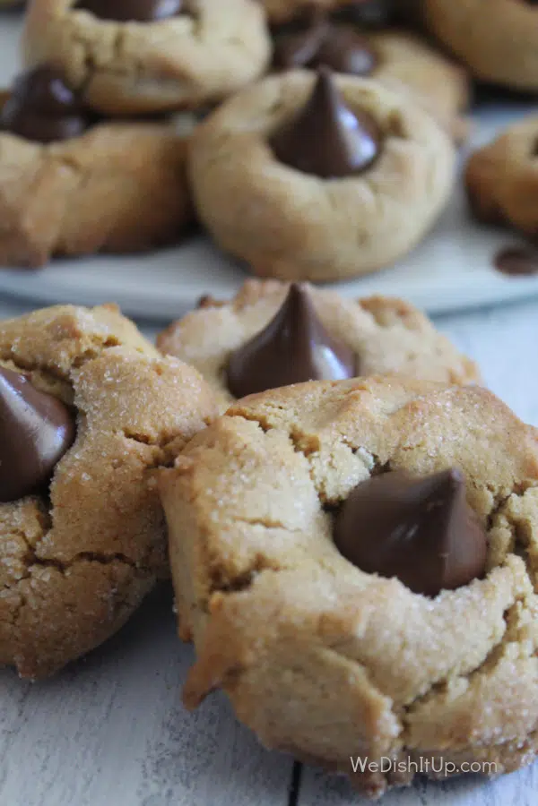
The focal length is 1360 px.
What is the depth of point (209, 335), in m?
0.260
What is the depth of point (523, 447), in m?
0.216
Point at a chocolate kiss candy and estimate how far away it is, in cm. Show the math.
Pixel: (413, 530)
Edge pixels: (340, 512), (485, 550)
Apparent span = √((485 − 340)² + (550 − 512)²) = 150 px
Physical span ≈ 2.2 cm
Distance from the camera = focal length × physical span / apparent span = 1360 × 2.2 / 150 = 19.9 cm
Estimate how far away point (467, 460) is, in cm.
21.3
